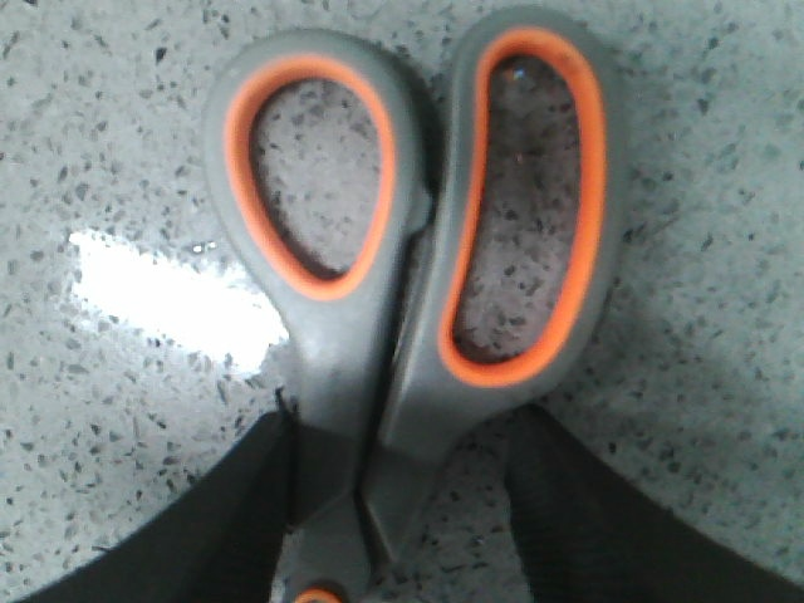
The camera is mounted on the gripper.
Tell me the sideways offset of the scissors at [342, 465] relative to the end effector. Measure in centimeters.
1.3 cm to the left
